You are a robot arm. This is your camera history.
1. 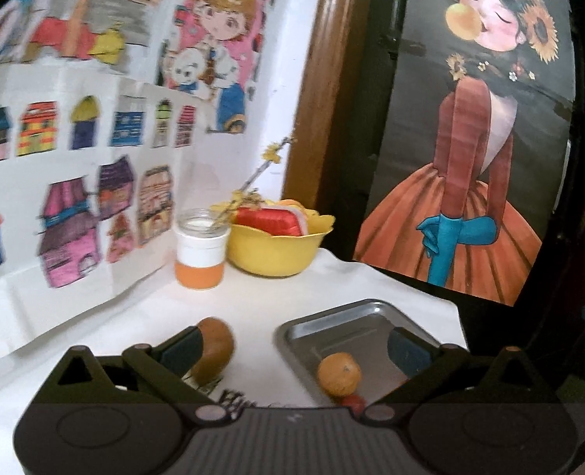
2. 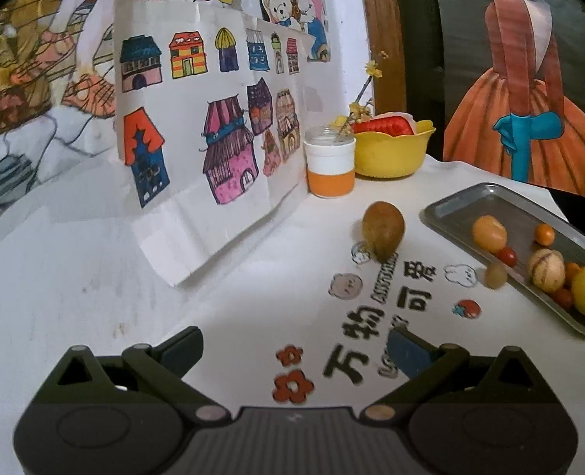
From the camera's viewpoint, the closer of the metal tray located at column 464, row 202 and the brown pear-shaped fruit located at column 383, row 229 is the brown pear-shaped fruit.
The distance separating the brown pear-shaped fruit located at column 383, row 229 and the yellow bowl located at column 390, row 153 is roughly 0.223 m.
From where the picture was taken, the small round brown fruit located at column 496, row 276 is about 0.245 m away.
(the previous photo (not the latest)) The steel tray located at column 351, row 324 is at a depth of 0.402 m.
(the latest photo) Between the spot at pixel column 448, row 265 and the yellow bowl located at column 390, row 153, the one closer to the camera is the spot at pixel column 448, row 265.
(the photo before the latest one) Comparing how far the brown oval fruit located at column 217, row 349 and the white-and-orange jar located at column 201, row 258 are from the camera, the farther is the white-and-orange jar.
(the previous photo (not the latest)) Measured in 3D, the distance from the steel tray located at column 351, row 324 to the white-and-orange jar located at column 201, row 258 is 0.238 m.
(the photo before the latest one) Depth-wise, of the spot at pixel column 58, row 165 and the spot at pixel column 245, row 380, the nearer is the spot at pixel column 58, row 165.
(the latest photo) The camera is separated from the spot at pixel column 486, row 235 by 0.290 m.
